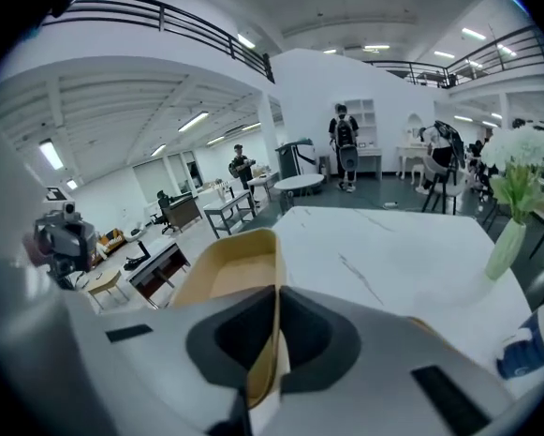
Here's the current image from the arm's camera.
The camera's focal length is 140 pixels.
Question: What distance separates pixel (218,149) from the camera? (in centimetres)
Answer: Estimated at 557.6 cm.

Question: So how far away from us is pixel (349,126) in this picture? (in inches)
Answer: Its depth is about 74.0 in.

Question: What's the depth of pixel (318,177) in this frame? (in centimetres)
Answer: Somewhere near 127.5 cm.

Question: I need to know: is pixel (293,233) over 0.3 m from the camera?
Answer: Yep.

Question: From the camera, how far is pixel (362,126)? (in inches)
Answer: Roughly 98.8 in from the viewpoint.

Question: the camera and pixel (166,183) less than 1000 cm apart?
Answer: Yep.

